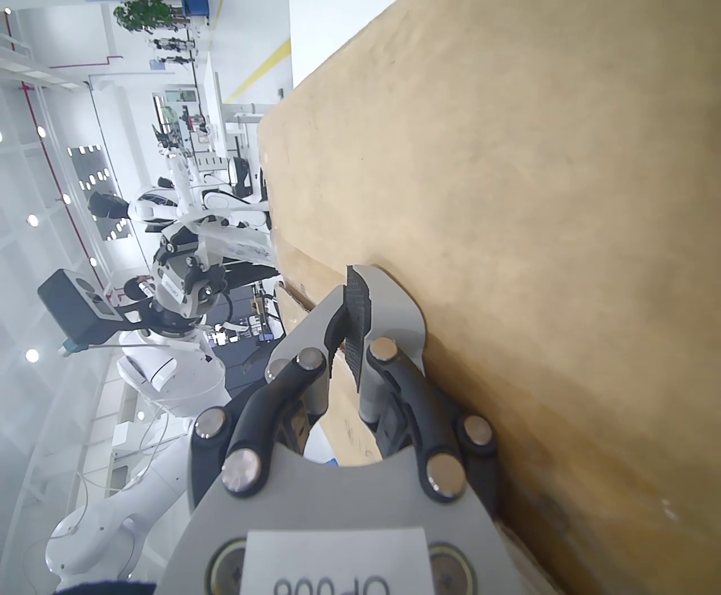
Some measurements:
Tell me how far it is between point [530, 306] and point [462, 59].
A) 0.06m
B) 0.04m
A
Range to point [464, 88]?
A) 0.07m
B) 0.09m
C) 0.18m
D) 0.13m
A
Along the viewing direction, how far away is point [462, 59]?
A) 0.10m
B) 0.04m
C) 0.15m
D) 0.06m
D
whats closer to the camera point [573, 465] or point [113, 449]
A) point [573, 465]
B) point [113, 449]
A
